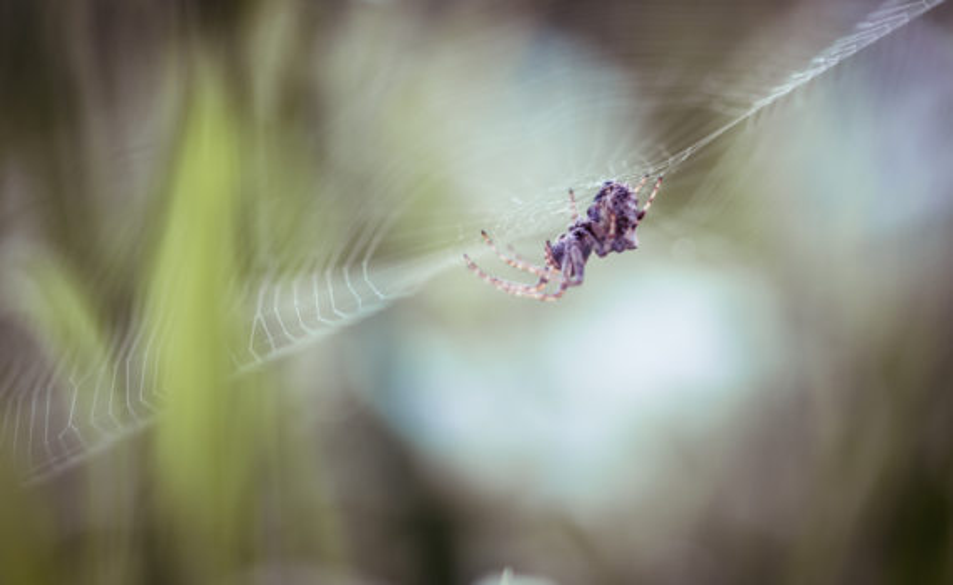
**Question:** Could you estimate how far the spider is from the camera (millimeters)?
**Answer:** 87 millimeters from the camera.

